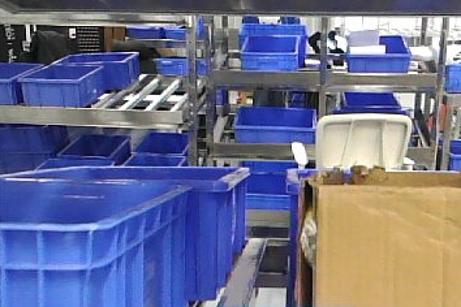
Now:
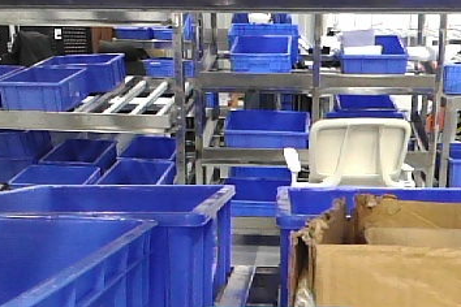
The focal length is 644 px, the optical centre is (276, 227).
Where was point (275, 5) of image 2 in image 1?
[287, 10]
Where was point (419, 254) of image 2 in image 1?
[390, 190]
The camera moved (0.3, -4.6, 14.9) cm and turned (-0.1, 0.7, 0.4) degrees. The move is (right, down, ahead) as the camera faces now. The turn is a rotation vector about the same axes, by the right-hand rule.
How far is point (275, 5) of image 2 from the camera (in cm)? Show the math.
Match in image 1: (287, 10)
Lens distortion: small
With the camera's turn undone = (287, 10) rotated by (0.1, -0.7, -0.4) degrees = (278, 9)
Shift in y = 9 - 5 = 4 px, too small to triangulate
Estimated depth ≈ 93.0 cm
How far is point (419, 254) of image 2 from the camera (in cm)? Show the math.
Match in image 1: (390, 190)
Lens distortion: small
With the camera's turn undone = (390, 190) rotated by (0.1, -0.7, -0.4) degrees = (382, 188)
Shift in y = 188 - 254 = -66 px
Pixels from centre = 188 - 227 = -39 px
Depth = (focal length · move down - pixels from centre · move ahead) / shift = (644 · (-4.6) - (-39) · 14.9) / (-66) = (-2962.4 - (-581.1)) / (-66) = -2381.3 / (-66) = 36.1 cm
